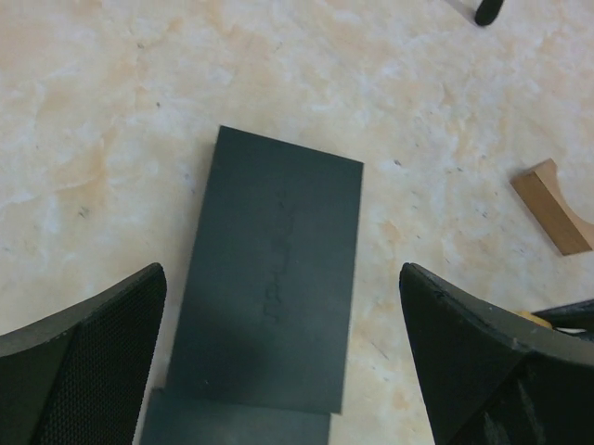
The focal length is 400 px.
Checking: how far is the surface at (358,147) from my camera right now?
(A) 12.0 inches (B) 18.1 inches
A
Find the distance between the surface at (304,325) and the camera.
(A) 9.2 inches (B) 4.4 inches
A
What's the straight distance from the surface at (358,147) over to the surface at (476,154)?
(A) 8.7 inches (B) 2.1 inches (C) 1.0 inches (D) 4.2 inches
D
